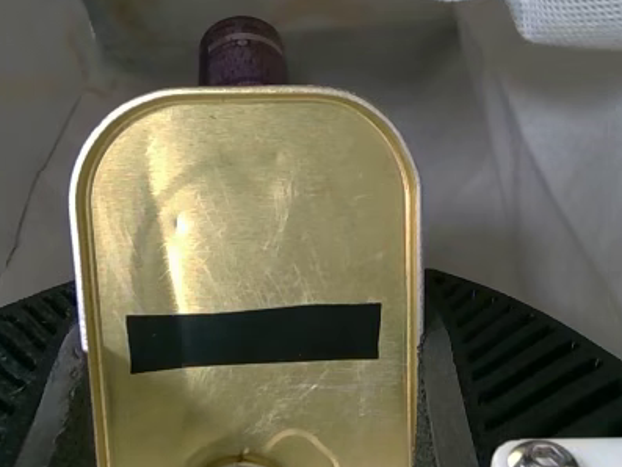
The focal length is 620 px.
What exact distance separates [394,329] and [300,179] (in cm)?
2.9

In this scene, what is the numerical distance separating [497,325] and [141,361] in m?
0.056

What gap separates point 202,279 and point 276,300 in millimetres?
12

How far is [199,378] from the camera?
0.098 meters

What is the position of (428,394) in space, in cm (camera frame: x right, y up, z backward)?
(1.6, -2.2, -8.4)

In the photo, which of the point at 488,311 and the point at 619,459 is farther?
the point at 488,311

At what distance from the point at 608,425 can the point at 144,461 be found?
2.67 inches

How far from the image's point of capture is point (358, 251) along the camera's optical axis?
0.099 m

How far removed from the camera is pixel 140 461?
0.097m

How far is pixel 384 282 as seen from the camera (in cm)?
10.0

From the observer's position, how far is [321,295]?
99mm

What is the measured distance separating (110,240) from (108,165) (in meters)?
0.012

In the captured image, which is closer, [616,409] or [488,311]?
[616,409]

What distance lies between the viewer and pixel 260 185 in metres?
0.097

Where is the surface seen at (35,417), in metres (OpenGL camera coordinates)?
(-0.036, -0.024, -0.079)

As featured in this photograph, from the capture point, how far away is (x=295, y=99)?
0.318 feet

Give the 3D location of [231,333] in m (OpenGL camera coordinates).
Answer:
(-0.013, -0.016, -0.098)

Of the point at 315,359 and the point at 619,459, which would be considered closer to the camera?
the point at 619,459

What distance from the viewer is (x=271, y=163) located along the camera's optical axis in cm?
9.7

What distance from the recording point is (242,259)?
98 millimetres
